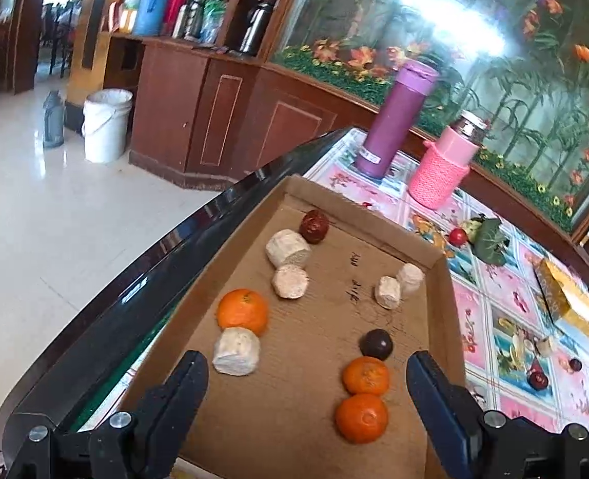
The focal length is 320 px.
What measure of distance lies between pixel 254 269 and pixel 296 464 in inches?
6.40

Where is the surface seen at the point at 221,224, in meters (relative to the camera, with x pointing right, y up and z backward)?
(-0.074, 0.016, -0.314)

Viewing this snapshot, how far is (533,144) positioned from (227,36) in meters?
1.560

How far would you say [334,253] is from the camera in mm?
324

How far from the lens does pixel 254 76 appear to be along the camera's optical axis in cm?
134.6

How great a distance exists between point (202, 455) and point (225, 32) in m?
1.626

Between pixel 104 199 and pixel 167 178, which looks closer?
pixel 104 199

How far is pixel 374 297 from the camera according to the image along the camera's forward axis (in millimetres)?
293

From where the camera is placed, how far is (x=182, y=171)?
5.096 feet

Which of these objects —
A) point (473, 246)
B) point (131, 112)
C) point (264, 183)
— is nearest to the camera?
point (264, 183)

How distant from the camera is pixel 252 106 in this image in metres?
1.435

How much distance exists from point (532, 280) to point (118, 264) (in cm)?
132.2

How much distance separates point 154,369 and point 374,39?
145.3 cm

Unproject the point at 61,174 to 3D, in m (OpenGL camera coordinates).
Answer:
(-1.296, 0.392, -1.380)

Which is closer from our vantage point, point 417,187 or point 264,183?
point 264,183

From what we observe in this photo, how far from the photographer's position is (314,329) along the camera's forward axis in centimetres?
24.0

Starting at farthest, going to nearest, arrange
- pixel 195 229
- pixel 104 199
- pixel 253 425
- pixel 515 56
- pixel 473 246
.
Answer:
pixel 104 199 > pixel 515 56 > pixel 473 246 > pixel 195 229 > pixel 253 425

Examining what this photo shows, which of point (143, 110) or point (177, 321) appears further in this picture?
point (143, 110)

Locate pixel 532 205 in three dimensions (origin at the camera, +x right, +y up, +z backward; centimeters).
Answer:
(115.8, 19.9, -121.7)

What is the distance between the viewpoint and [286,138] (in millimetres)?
1472

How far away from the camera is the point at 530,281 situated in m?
0.496

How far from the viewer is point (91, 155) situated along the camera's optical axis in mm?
1540

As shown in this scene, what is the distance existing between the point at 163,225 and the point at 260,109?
0.709 m
